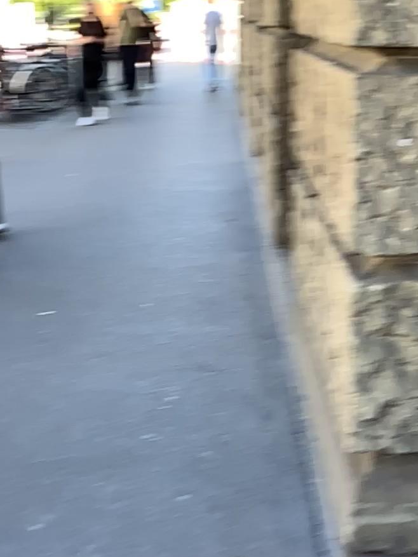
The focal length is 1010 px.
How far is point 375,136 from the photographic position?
2.38 metres

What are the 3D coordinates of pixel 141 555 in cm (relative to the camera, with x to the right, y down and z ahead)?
(-17, 71, 271)

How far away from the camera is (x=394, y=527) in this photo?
2628 millimetres

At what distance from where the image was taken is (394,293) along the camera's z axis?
2.48 metres

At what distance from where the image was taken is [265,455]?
3.26 m

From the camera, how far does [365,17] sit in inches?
90.4

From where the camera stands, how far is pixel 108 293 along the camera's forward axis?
16.6ft

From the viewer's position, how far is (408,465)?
2615 millimetres

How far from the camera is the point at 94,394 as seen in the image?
12.5 ft

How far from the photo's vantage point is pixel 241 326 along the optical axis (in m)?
4.60
